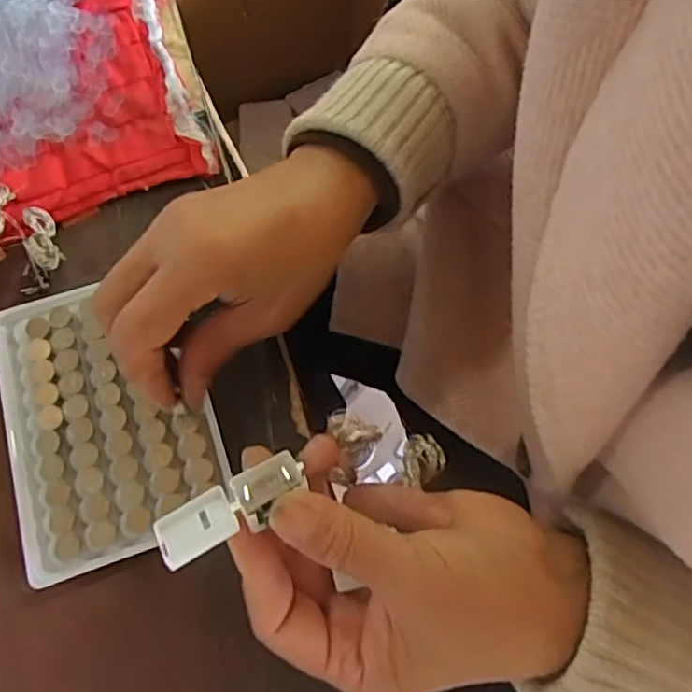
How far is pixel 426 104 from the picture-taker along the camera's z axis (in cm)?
29.3

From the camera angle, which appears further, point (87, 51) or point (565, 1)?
point (87, 51)

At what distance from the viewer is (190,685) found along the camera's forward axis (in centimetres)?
29.7

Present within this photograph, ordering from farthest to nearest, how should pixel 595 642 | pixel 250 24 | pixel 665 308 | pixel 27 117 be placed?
pixel 250 24, pixel 27 117, pixel 595 642, pixel 665 308

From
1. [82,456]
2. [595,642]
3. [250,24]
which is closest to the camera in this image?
[595,642]

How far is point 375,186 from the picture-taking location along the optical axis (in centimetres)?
29.1

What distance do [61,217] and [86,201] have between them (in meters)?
0.016

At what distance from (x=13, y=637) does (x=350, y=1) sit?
0.883 m

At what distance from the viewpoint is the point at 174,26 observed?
381 millimetres

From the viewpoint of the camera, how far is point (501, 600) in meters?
0.245

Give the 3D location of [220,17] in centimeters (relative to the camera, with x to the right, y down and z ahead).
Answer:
(-17.6, -46.1, 82.8)

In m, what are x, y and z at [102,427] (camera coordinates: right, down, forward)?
(-0.116, 0.036, 0.308)

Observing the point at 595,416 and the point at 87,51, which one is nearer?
the point at 595,416

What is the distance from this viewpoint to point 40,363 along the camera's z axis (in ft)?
1.014

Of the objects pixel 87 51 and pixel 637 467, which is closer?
pixel 637 467

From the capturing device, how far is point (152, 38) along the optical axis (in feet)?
1.211

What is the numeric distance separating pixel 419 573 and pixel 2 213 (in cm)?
27.1

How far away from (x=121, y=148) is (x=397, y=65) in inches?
6.47

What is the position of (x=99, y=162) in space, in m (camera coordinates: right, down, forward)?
(-0.141, -0.105, 0.346)

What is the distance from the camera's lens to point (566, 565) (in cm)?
26.7

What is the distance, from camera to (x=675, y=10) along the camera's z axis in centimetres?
17.4

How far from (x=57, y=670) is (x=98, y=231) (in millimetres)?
207

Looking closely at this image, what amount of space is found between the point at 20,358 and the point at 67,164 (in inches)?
4.47
